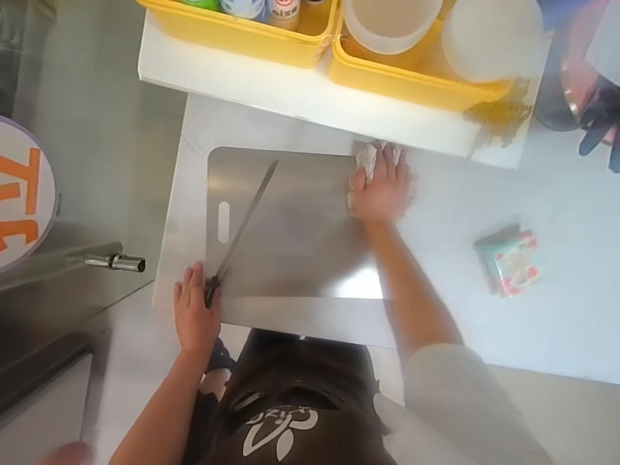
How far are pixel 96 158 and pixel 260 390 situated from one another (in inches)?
63.86

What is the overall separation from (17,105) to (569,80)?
1757mm

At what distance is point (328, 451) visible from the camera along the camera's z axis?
0.914 feet

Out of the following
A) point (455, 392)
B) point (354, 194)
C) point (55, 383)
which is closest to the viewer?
point (455, 392)

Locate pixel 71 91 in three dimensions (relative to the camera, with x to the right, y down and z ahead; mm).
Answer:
(-1136, -672, 1327)

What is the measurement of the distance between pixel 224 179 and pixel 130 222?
1.457 metres

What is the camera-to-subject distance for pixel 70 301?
1300 millimetres

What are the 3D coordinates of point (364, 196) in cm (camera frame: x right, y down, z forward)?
(11.0, -7.3, 56.2)

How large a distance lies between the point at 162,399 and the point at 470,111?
0.648 m

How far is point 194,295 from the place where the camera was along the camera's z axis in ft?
1.734

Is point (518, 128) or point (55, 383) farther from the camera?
point (55, 383)

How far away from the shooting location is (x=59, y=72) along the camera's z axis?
4.138 feet

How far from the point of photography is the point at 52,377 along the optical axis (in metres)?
1.062

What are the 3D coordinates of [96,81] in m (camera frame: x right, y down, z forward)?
(-1.064, -0.750, 1.389)

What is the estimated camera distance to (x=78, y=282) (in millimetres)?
1366

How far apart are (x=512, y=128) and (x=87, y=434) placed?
189.4cm

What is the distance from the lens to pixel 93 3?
1.260 metres

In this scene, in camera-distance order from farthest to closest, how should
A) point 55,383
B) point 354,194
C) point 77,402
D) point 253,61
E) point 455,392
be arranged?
point 77,402 > point 55,383 > point 354,194 > point 253,61 > point 455,392

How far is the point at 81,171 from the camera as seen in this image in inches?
57.75

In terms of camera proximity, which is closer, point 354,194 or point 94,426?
point 354,194

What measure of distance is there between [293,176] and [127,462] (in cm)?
50.6

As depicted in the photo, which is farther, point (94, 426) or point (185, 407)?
point (94, 426)

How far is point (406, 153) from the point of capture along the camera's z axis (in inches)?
22.68
